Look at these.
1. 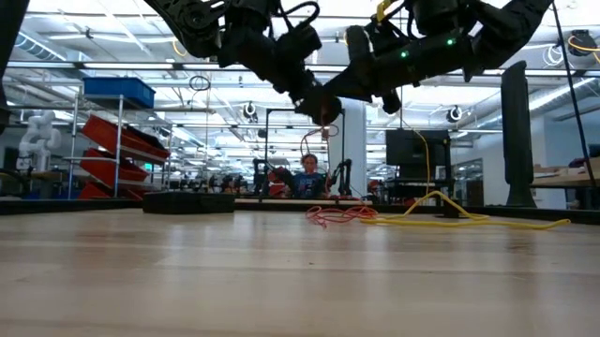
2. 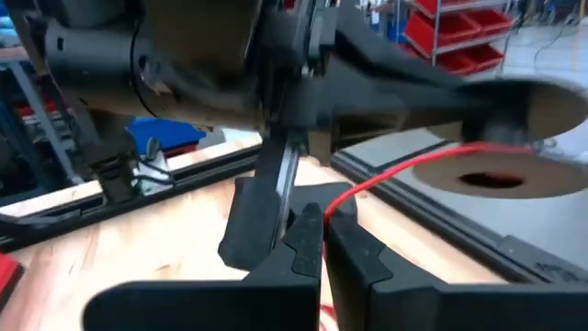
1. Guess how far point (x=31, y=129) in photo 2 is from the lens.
2133 millimetres
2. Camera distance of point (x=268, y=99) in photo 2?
122 millimetres
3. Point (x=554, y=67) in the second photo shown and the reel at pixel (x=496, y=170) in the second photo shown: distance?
4591 millimetres
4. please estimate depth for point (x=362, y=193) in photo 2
490 millimetres
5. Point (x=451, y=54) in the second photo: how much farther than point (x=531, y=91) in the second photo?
2694 millimetres
